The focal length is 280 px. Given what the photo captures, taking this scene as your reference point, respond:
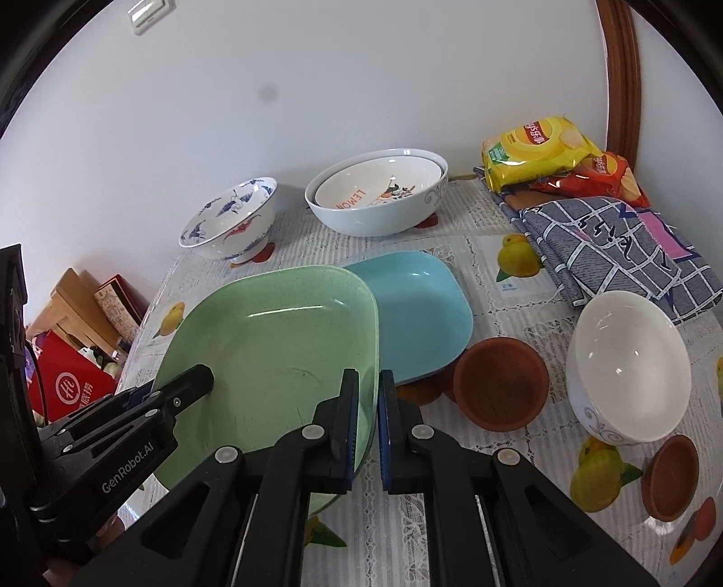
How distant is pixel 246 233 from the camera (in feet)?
1.132

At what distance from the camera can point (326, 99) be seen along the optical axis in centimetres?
35.0

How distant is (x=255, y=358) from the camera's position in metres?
0.166

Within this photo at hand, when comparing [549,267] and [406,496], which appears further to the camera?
[549,267]

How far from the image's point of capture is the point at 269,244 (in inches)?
16.70

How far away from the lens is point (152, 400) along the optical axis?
10.5 cm

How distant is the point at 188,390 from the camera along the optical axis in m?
0.133

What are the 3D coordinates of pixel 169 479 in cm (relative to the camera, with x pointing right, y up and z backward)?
(-11.0, -9.5, -10.2)

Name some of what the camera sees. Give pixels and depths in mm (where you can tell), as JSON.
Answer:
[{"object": "white bowl", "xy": [628, 366]}, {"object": "blue plate", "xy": [420, 312], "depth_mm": 265}, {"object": "checked cloth", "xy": [606, 244]}]

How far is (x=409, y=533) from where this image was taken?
146mm

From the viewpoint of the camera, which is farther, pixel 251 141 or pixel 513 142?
pixel 251 141

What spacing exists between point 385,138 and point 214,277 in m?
0.365

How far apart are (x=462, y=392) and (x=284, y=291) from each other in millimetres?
140

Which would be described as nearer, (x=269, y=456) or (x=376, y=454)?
(x=269, y=456)

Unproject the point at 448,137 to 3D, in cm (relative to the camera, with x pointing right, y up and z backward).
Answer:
(13.8, 29.3, -39.8)

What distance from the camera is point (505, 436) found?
6.92 inches

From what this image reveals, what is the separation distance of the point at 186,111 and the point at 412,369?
0.550 meters

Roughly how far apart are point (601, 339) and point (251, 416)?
10.10 inches
